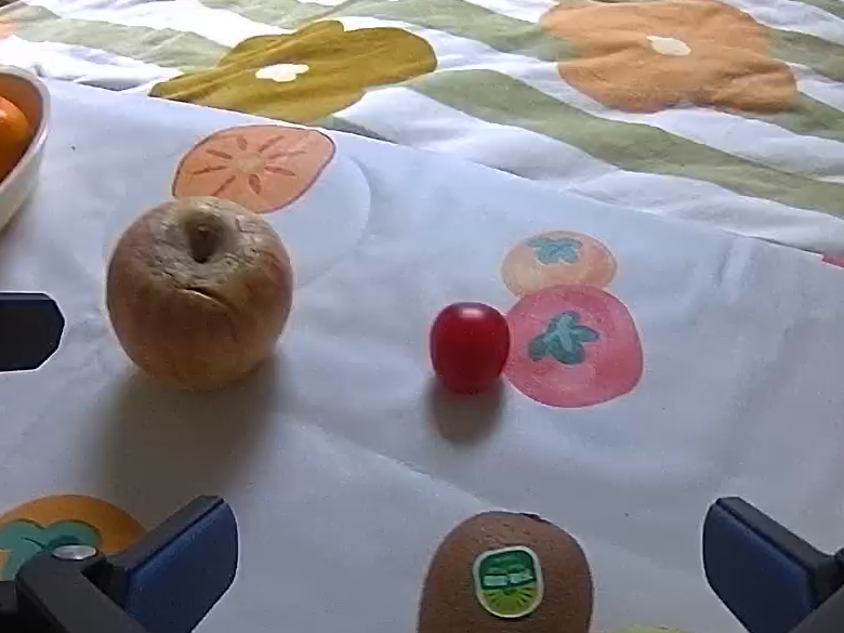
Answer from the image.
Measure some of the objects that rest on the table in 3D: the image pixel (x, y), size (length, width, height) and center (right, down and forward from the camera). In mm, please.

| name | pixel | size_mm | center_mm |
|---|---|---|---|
| apple | [199, 290] | [62, 57, 61] | [-79, 1, 292] |

